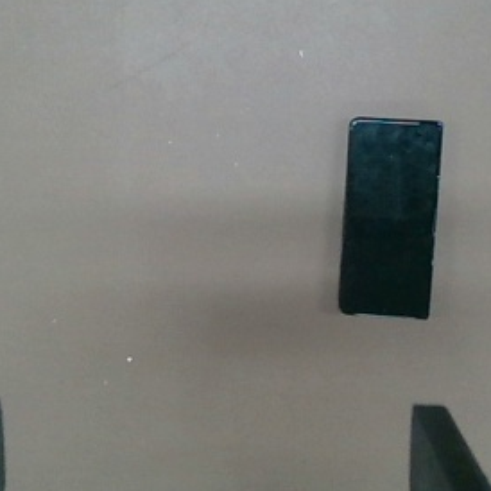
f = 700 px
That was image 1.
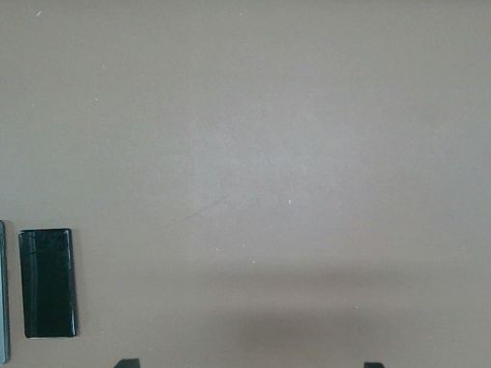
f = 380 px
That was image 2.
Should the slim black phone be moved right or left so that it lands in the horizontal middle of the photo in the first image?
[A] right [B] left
[B]
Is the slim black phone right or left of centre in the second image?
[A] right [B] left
[B]
